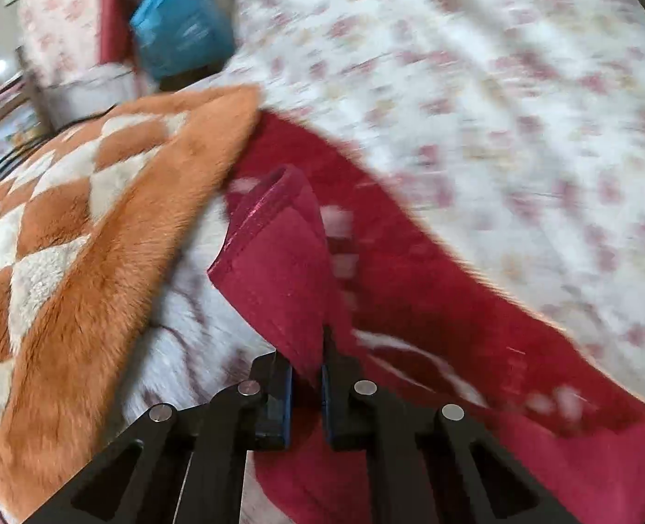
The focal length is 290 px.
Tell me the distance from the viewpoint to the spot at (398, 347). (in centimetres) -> 18.7 cm
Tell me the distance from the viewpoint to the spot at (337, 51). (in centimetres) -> 25.7 cm
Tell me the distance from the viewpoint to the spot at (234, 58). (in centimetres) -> 39.8 cm
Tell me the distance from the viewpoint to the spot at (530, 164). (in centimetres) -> 18.0 cm
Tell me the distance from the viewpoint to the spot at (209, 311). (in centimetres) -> 13.4 cm
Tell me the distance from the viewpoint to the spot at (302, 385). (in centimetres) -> 9.0 cm
